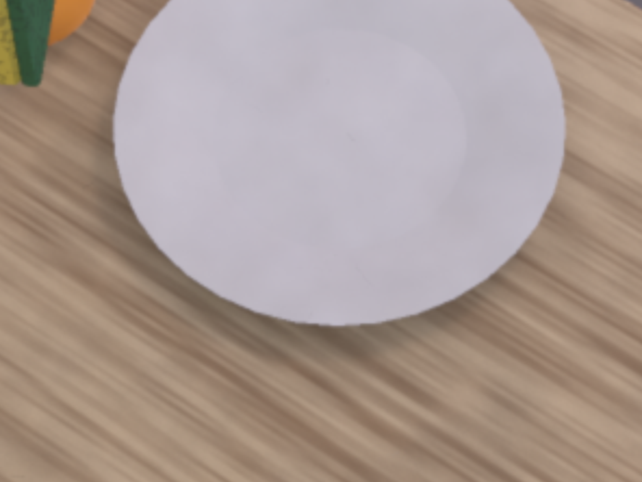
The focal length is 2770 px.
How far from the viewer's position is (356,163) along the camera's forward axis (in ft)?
3.699

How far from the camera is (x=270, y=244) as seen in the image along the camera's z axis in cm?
110.7

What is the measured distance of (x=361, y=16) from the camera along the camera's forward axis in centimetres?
115.8

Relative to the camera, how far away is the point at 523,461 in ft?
3.510

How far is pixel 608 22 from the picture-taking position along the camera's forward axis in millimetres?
1163

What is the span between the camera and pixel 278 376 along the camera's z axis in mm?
1087

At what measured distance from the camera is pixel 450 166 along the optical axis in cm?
112.7

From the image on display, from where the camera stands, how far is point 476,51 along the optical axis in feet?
3.755
